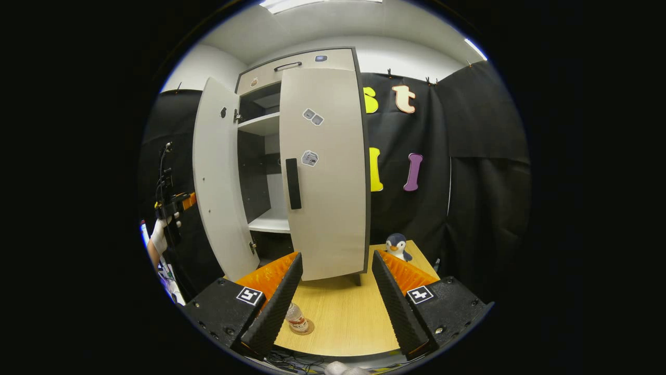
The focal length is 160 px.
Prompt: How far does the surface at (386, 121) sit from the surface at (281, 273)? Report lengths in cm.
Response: 110.0

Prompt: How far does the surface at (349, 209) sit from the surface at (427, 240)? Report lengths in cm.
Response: 107.0

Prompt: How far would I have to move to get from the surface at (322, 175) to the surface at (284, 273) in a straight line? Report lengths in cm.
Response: 37.2

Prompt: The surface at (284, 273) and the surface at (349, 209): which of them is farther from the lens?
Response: surface at (349, 209)

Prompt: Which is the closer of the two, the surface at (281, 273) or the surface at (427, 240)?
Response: surface at (281, 273)

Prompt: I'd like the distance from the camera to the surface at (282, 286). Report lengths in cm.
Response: 8.8

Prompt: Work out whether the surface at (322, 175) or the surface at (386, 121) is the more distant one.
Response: surface at (386, 121)

